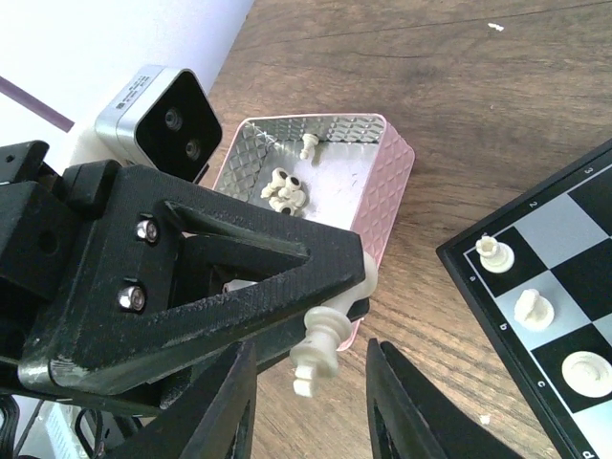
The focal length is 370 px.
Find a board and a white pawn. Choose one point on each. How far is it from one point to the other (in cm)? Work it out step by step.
Board: at (556, 227), depth ≈ 20.4 cm
White pawn: at (495, 253), depth ≈ 20.2 cm
Difference across the image ≈ 3.8 cm
Depth difference = 20.4 − 20.2 = 0.2 cm
Distance = √(difference across the image² + depth difference²) = √(3.8² + 0.2²) = 3.8 cm
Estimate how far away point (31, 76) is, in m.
0.453
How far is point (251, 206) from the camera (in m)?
0.119
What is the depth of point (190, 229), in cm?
12.5
